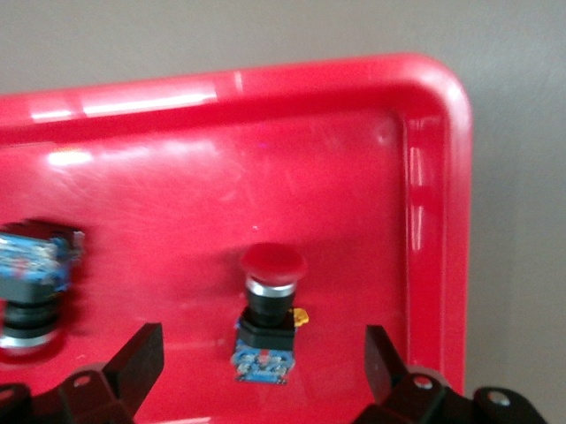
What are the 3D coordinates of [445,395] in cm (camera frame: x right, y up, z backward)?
(4.7, -5.3, -10.0)

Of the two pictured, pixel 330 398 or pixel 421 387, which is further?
pixel 330 398

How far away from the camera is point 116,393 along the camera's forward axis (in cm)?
10.9

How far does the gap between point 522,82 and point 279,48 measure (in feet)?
0.464

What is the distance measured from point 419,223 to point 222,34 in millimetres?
155

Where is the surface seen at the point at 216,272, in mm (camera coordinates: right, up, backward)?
(-44, -36, -218)

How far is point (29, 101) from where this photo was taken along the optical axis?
0.165 metres

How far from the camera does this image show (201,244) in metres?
0.213

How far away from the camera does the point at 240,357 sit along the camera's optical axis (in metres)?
0.200

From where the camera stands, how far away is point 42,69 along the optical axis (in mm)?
186

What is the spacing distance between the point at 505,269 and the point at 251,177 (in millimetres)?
178

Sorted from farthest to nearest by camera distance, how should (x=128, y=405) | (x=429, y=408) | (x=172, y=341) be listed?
1. (x=172, y=341)
2. (x=128, y=405)
3. (x=429, y=408)

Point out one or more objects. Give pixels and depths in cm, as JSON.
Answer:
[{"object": "tray floor", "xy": [309, 177], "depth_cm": 20.4}, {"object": "red button", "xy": [268, 310], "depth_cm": 19.2}]

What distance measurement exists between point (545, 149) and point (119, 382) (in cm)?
25.2

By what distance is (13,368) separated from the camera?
0.196 meters

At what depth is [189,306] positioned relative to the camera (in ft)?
0.732

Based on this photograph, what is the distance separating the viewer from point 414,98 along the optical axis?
0.577 ft

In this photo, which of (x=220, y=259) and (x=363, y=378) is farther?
(x=363, y=378)
